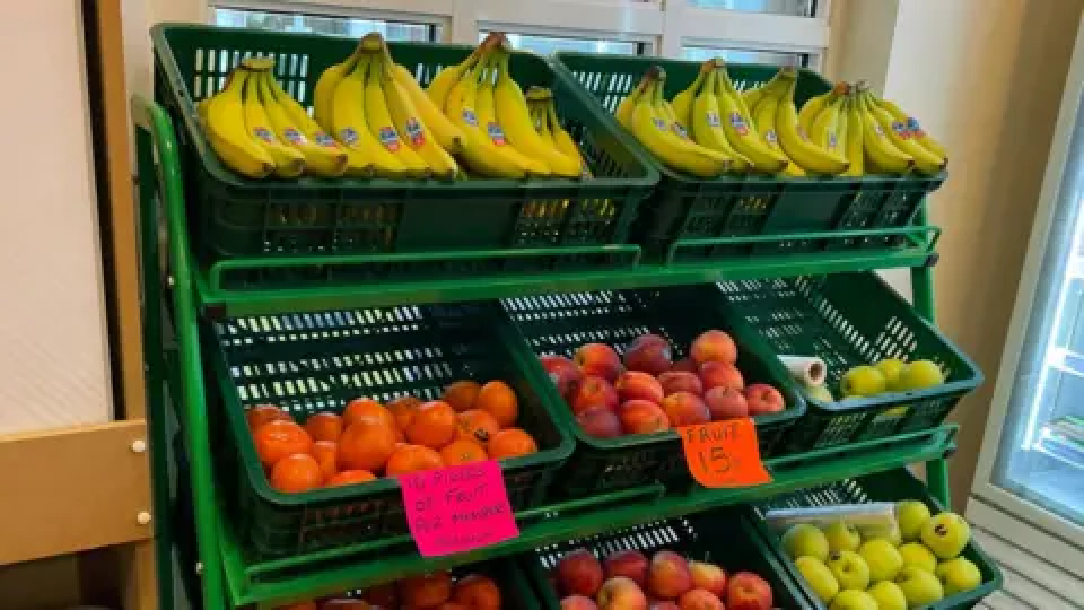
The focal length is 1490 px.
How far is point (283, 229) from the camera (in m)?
1.880
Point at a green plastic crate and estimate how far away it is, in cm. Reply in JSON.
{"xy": [387, 202], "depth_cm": 191.1}
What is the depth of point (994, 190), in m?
3.288
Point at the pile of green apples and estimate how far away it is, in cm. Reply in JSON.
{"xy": [884, 378], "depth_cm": 246.9}
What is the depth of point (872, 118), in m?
2.429
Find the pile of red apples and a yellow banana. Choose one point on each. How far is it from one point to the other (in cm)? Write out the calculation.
Pile of red apples: at (658, 385), depth ≈ 224.0 cm
Yellow banana: at (360, 132), depth ≈ 198.7 cm
Difference across the image ≈ 54.6 cm
Depth difference = 224.0 − 198.7 = 25.3 cm
Distance = √(difference across the image² + depth difference²) = √(54.6² + 25.3²) = 60.2 cm
